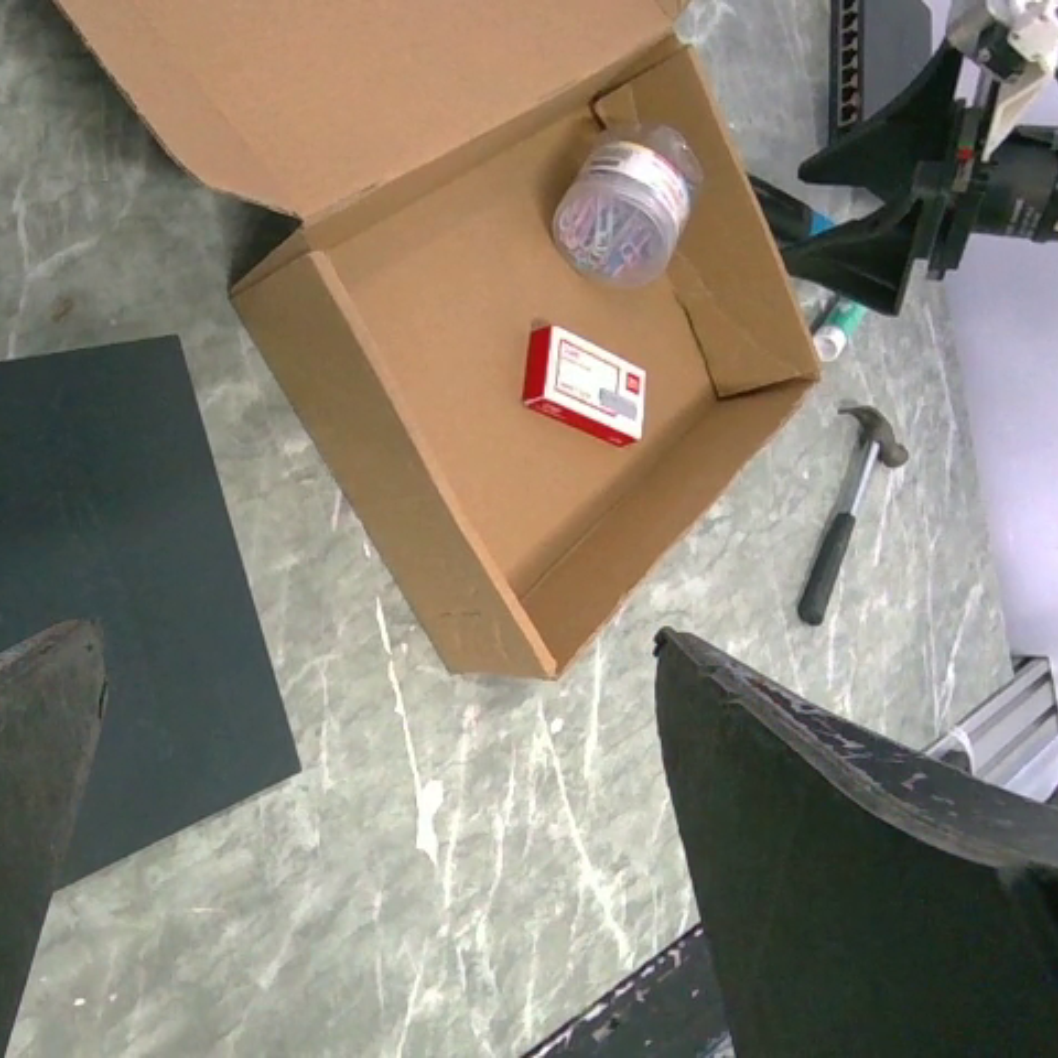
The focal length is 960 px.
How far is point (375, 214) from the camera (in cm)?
38.8
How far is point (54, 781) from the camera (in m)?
0.13
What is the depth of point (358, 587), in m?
0.39
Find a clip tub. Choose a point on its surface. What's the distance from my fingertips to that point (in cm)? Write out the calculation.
Where the fingertips would meet: at (374, 647), depth ≈ 14.9 cm
Clip tub: at (627, 192), depth ≈ 43.3 cm
Forward = object depth − fingertip depth = 43.3 − 14.9 = 28.4 cm
Right of the fingertips ≈ 10.3 cm
Down from the fingertips ≈ -17.4 cm
Total distance = √(forward² + right² + down²) = √(28.4² + 10.3² + (-17.4)²) = 34.9 cm
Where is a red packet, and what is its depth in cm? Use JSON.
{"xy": [587, 380], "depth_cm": 45.8}
